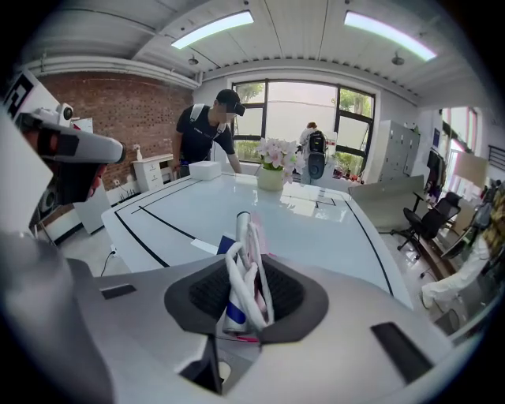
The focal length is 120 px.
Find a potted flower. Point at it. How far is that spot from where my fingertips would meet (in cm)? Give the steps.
Where the fingertips would meet: pixel (242, 253), depth ≈ 10.7 cm
Potted flower: pixel (281, 158), depth ≈ 37.7 cm
Ahead = object depth - fingertip depth = 37.7 - 10.7 = 27.0 cm
Right of the fingertips ≈ 11.0 cm
Down from the fingertips ≈ -18.0 cm
Distance = √(ahead² + right² + down²) = √(27.0² + 11.0² + (-18.0)²) = 34.3 cm
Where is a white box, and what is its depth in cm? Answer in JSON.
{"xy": [202, 170], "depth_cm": 52.7}
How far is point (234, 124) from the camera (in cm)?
295.8
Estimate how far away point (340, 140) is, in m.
2.268
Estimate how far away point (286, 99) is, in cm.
233.3
